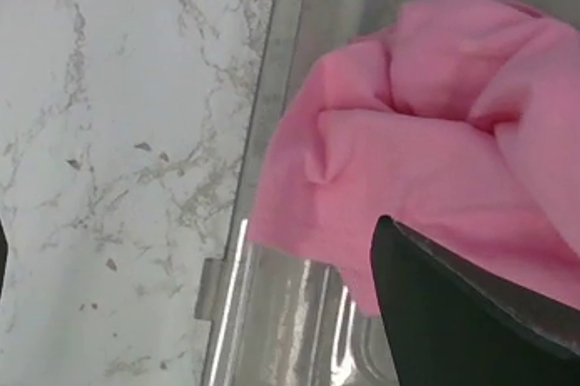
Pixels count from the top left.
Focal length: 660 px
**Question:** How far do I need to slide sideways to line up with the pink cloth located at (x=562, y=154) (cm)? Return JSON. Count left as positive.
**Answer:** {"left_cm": -15.5}

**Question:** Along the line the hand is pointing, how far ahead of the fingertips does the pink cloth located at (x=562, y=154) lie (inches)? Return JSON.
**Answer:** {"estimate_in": 3.6}

